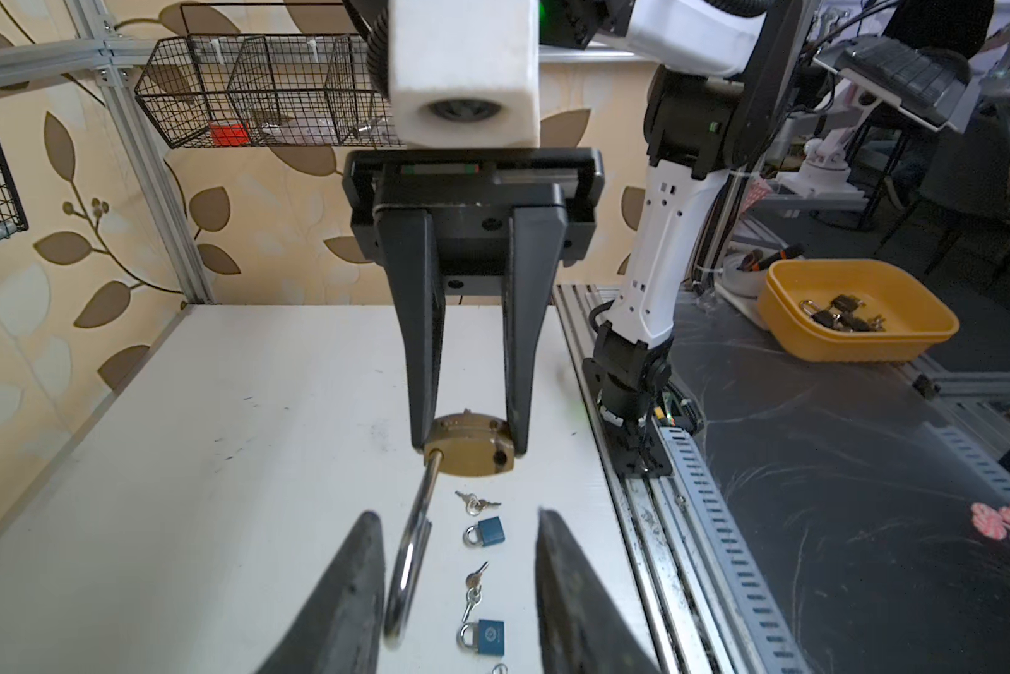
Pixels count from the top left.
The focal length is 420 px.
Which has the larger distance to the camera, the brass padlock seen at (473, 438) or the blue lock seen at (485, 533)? The blue lock
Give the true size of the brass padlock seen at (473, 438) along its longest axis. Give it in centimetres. 3 centimetres
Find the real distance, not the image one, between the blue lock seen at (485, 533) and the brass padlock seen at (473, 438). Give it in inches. 15 inches
